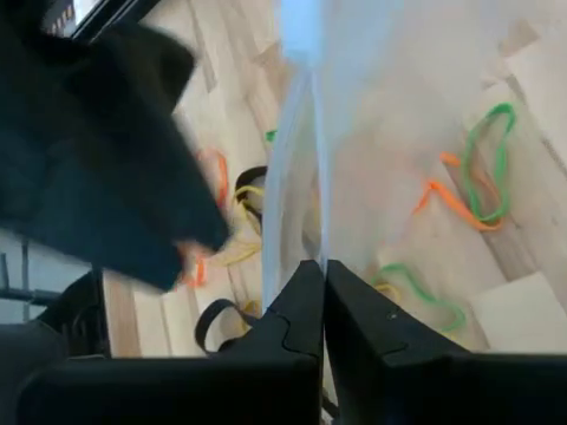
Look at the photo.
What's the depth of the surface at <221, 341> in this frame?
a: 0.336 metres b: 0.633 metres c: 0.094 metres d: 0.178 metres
a
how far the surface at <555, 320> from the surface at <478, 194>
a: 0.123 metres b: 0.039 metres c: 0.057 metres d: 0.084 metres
d
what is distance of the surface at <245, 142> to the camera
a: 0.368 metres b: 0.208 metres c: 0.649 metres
a
